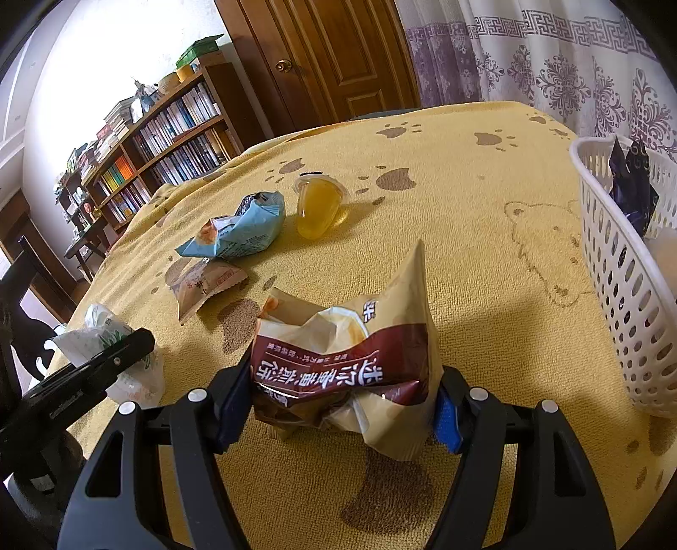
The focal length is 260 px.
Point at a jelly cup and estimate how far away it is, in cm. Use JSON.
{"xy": [320, 193], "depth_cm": 19.6}
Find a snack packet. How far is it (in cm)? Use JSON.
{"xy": [358, 365], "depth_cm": 7.8}
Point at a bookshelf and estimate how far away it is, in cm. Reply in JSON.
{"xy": [231, 127], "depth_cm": 98.6}
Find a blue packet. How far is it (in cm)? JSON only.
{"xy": [248, 233], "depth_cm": 19.0}
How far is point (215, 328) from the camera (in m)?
0.18
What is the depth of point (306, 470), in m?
0.10
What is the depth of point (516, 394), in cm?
8.9
